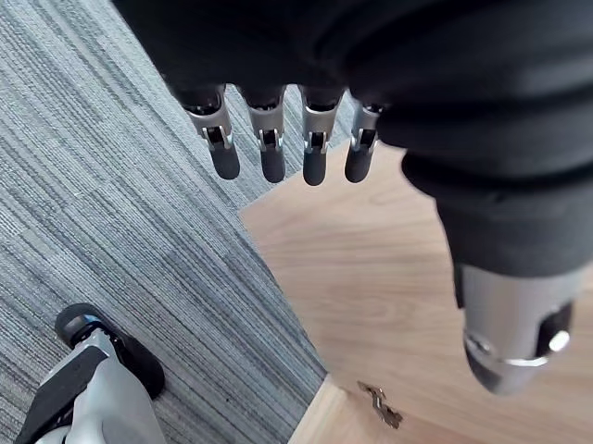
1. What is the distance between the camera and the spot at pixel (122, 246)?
approximately 478 mm
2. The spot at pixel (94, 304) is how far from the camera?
approximately 443 mm
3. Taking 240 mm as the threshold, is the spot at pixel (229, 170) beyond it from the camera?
no
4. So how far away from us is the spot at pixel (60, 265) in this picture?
approximately 430 mm
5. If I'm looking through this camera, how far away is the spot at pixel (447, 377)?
approximately 349 mm
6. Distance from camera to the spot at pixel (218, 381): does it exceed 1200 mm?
no
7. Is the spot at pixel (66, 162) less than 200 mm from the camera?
no
